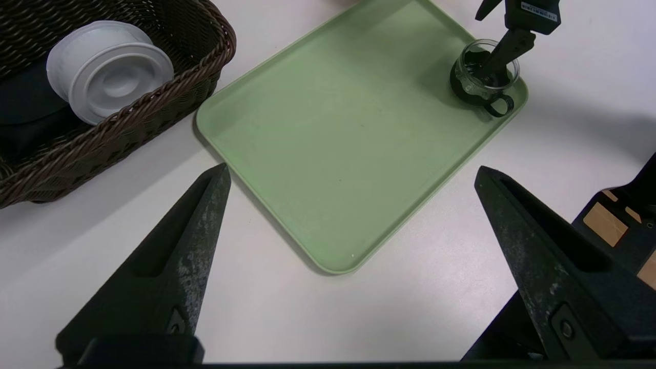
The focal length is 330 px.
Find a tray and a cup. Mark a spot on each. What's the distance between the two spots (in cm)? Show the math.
Tray: at (342, 131), depth ~ 41.5 cm
Cup: at (479, 91), depth ~ 40.5 cm
Gap across the image ~ 17.5 cm
Depth gap = 41.5 - 40.5 = 1.0 cm
Total distance = sqrt(gap across the image**2 + depth gap**2) = sqrt(17.5**2 + 1.0**2) = 17.5 cm
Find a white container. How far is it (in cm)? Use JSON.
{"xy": [108, 67], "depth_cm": 30.4}
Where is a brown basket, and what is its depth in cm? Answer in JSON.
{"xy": [190, 31], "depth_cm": 38.0}
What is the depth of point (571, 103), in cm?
46.1
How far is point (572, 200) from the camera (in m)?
0.41
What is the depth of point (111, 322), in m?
0.06
